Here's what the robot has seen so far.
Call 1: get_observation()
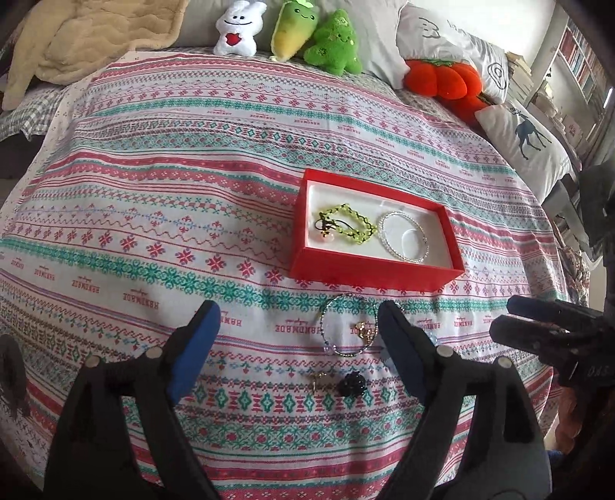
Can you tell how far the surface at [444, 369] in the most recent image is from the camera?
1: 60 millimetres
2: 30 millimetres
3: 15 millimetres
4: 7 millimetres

1

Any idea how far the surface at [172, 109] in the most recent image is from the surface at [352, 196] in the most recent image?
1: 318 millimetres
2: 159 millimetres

1

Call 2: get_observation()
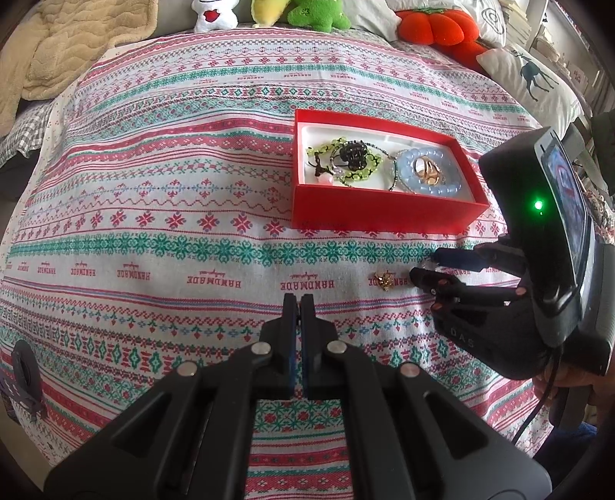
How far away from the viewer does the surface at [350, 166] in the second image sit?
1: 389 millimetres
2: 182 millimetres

2

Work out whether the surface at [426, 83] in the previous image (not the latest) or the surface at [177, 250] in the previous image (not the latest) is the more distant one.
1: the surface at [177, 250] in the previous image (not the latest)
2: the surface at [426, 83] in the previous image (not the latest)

2

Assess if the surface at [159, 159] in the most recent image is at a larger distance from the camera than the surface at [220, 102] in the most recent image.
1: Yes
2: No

2

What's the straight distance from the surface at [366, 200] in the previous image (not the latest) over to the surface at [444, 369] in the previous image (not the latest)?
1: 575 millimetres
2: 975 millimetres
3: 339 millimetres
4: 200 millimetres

4

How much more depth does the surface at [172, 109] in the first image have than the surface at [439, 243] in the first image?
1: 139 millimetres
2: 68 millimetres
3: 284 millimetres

2

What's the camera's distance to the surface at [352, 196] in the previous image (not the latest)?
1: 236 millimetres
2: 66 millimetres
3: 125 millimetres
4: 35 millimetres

1

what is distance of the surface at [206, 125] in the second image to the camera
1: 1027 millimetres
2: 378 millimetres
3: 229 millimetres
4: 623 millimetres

3

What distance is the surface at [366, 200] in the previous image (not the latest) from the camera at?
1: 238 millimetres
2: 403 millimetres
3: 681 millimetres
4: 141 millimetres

1

